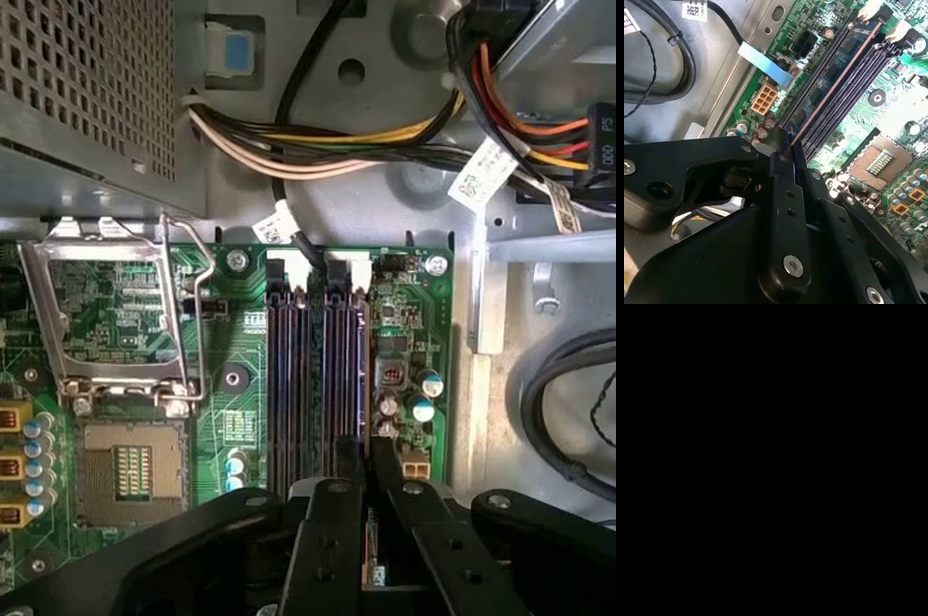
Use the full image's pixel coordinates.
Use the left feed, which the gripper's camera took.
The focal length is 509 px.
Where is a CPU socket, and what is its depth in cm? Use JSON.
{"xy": [135, 469], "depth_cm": 19.1}
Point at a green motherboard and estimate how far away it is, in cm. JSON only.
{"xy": [224, 398], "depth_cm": 18.9}
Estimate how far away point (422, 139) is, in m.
0.178
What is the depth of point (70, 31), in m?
0.088
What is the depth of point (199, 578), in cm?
9.4
